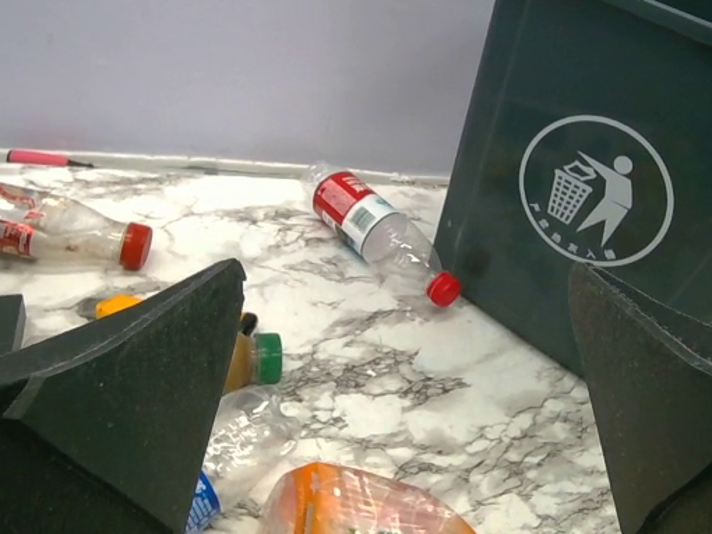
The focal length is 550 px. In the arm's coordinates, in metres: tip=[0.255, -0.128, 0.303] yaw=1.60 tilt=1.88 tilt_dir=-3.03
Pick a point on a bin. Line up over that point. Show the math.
Bin: at (635, 143)
Spot straight below the gripper: below the image
Error right in the image ≈ 0.180 m
Error up in the image ≈ 0.258 m
Image right, in the arm's axes = (cos(yaw), sin(yaw)) = (cos(1.60), sin(1.60)) = (-0.029, 1.000)
Image up, in the arm's axes = (-sin(yaw), cos(yaw)) = (-1.000, -0.029)
Move = error right * image right + error up * image up = 0.180 * (-0.029, 1.000) + 0.258 * (-1.000, -0.029) = (-0.263, 0.173) m
New position = tip + move = (0.255, -0.128) + (-0.263, 0.173) = (-0.008, 0.045) m
Distance to move = sqrt((-0.263)^2 + 0.173^2) = 0.315 m
Lined up to begin with (within 0.02 m)? 0.315 >= 0.02, so no
